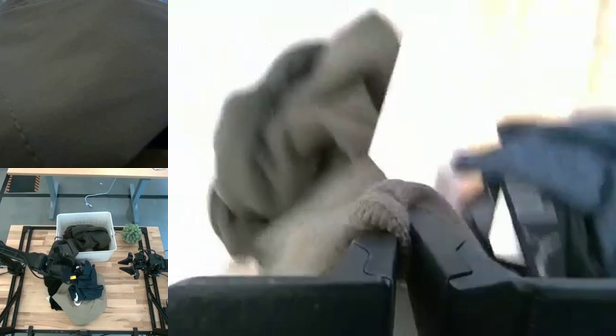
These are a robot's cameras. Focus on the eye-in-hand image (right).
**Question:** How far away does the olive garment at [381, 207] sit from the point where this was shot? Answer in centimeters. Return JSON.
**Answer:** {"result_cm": 8.8}

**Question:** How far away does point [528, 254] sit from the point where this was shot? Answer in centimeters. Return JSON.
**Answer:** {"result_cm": 18.8}

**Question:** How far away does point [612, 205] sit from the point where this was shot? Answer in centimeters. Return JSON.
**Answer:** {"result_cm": 20.0}

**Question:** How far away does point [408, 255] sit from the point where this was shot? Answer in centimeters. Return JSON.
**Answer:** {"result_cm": 8.6}

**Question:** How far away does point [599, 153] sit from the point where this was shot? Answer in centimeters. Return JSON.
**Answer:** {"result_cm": 22.2}

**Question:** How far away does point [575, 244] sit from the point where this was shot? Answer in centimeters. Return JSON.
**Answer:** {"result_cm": 19.5}

